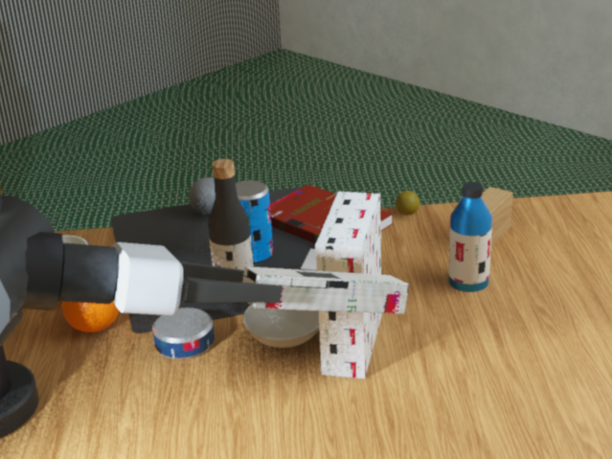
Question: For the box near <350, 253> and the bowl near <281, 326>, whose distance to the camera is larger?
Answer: The bowl is more distant.

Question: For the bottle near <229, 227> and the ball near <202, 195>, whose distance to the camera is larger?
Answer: The ball is more distant.

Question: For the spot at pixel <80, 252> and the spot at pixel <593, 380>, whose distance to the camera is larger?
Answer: The spot at pixel <593, 380> is more distant.

